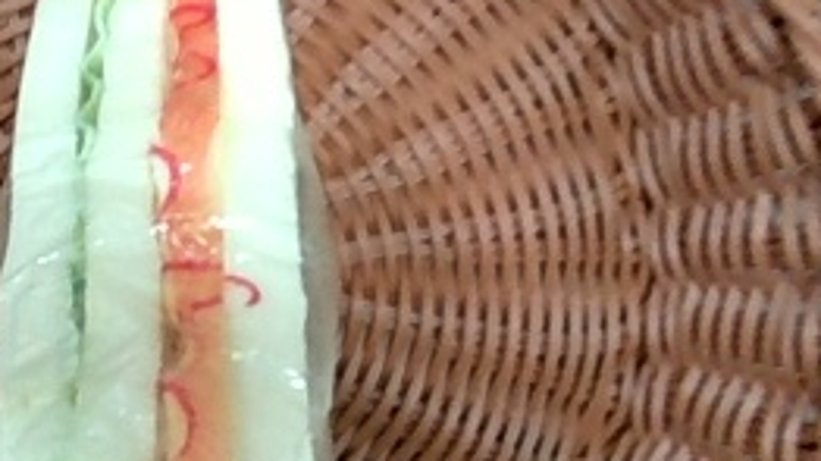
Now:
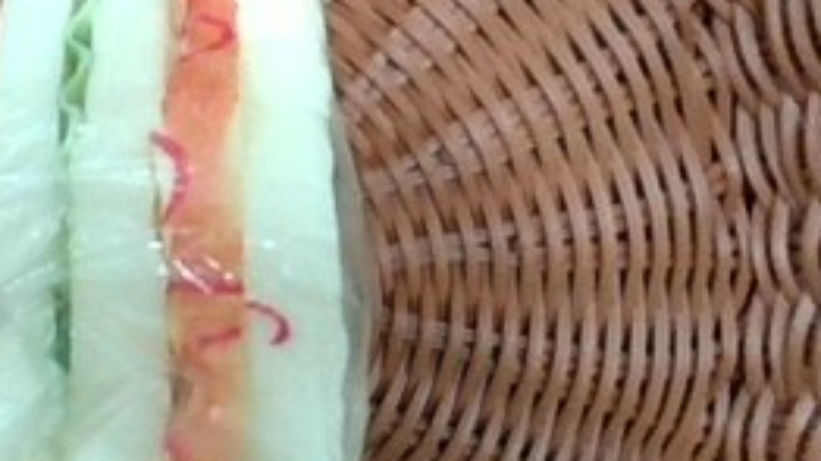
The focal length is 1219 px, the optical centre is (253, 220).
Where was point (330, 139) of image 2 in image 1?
[295, 151]
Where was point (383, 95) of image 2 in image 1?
[342, 117]
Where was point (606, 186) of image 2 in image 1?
[526, 193]
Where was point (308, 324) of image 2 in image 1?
[278, 290]
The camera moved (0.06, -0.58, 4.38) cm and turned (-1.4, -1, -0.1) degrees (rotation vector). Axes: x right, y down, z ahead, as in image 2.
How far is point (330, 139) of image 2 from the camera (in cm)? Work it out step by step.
Same point in image 1: (295, 151)
Lens distortion: small
With the camera's turn undone = (295, 151) rotated by (1.4, 1, 0.1) degrees = (317, 121)
Disparity in y = 121 − 139 = -18 px
Pixels from centre = 121 − 220 = -99 px
Depth = (focal length × move down − pixels from centre × move ahead) / disparity = (1219 × (-0.58) − (-99) × 4.38) / (-18) = (-707.02 − (-433.62)) / (-18) = -273.4 / (-18) = 15.2 cm
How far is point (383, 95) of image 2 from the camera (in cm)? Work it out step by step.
Same point in image 1: (342, 117)
Lens distortion: small
With the camera's turn undone = (342, 117) rotated by (1.4, 1, 0.1) degrees = (364, 87)
Disparity in x = 364 − 383 = -19 px
Pixels from centre = 364 − 253 = 111 px
Depth = (focal length × move right − pixels from centre × move ahead) / disparity = (1219 × 0.06 − 111 × 4.38) / (-19) = (73.14 − 486.18) / (-19) = -413.04 / (-19) = 21.7 cm
